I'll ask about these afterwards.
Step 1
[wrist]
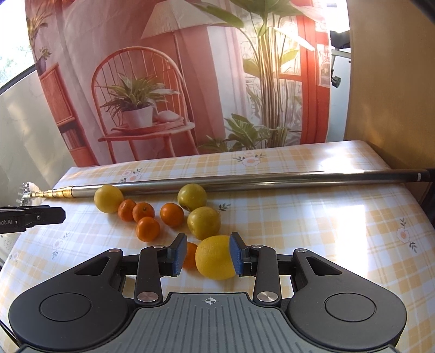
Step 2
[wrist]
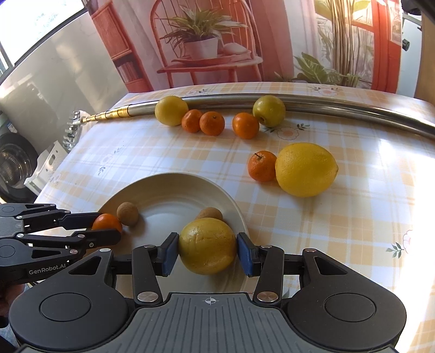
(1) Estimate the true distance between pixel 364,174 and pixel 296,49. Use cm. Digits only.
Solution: 55.0
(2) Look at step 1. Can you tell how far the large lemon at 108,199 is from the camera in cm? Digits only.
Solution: 34.2
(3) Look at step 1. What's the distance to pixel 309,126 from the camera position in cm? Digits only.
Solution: 62.6
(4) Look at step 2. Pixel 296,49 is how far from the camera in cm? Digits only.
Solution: 50.1
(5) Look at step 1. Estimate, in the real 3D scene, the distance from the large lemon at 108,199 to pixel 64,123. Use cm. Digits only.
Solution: 77.5
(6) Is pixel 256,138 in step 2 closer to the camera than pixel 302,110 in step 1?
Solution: yep
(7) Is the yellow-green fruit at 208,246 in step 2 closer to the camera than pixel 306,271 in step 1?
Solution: nope
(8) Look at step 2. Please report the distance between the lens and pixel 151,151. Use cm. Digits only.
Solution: 32.2
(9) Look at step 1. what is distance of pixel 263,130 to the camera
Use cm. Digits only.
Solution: 68.8
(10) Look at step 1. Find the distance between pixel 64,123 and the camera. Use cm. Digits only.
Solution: 78.7
